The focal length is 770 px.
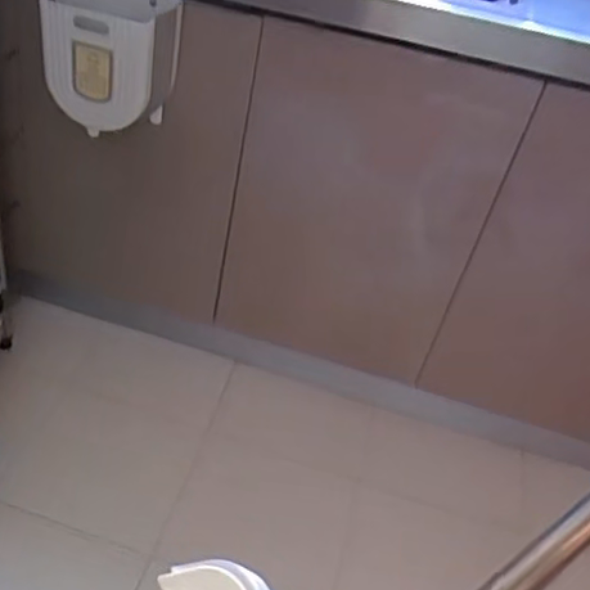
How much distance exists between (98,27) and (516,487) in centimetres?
110.7

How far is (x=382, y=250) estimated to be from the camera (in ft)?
8.23

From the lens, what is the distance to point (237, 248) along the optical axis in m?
2.33

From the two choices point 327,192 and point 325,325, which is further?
point 325,325

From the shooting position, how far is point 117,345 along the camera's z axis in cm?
154.8

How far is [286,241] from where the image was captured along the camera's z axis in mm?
2385

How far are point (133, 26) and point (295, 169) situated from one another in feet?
3.99

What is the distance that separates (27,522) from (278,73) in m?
1.23

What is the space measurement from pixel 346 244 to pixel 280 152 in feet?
1.44

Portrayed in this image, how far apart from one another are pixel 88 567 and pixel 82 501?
31.4cm

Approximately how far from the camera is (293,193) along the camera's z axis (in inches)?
89.86

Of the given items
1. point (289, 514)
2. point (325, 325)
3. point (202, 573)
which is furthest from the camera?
point (325, 325)

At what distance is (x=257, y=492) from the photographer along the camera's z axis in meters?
1.52

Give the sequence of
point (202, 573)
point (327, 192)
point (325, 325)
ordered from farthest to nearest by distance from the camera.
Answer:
1. point (325, 325)
2. point (327, 192)
3. point (202, 573)

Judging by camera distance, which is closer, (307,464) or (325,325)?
(307,464)

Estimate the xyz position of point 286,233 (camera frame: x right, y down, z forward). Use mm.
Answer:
(-33, -185, 2366)

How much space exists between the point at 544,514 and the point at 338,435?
1.315 feet

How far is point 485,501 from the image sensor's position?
149.0 centimetres

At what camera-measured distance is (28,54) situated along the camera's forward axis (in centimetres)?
122.2

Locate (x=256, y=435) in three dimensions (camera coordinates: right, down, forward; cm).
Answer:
(-8.1, 28.5, 155.7)

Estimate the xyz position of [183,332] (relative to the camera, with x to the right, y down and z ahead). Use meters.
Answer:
(-0.236, 0.079, 1.599)

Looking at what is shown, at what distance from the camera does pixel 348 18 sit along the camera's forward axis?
1.06m

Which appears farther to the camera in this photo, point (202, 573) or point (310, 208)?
point (310, 208)
